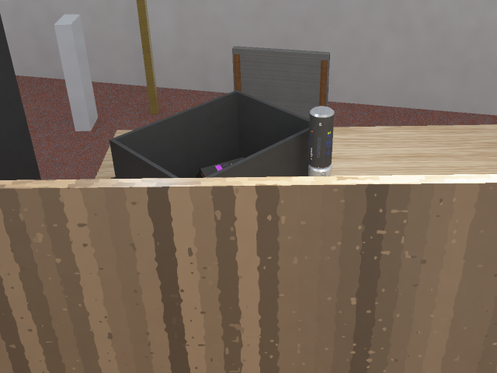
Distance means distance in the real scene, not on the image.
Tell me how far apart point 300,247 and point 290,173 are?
644 millimetres

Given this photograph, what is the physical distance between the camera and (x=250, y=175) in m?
1.319

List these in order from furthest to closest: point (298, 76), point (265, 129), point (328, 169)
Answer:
point (298, 76) > point (265, 129) > point (328, 169)

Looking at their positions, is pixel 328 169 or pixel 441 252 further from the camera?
pixel 328 169

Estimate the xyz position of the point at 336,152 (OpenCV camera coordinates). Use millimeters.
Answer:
(259, -99, 1761)

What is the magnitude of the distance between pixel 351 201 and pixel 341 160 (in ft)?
3.251

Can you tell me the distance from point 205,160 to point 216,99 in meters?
0.170

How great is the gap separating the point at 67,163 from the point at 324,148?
248.6 cm

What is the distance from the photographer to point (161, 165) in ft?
4.982

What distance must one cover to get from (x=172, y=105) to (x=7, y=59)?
7.768 feet

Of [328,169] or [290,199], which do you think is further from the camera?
[328,169]

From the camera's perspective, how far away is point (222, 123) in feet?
5.295

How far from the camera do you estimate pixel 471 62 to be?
12.265ft

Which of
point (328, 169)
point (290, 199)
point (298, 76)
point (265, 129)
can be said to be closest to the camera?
point (290, 199)

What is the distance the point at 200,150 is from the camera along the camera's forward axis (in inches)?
62.83

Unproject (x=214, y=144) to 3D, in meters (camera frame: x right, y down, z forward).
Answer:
(-0.092, -0.113, 1.625)

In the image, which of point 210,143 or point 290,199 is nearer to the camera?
point 290,199

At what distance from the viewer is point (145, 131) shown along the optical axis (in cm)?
144.4

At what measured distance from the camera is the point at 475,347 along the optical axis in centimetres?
87.6

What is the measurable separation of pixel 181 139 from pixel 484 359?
0.911 meters

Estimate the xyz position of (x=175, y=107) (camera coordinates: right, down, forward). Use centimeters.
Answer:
(-49.7, -54.0, 410.4)

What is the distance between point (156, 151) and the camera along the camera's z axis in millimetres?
1491

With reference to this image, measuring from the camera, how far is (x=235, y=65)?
2604 millimetres
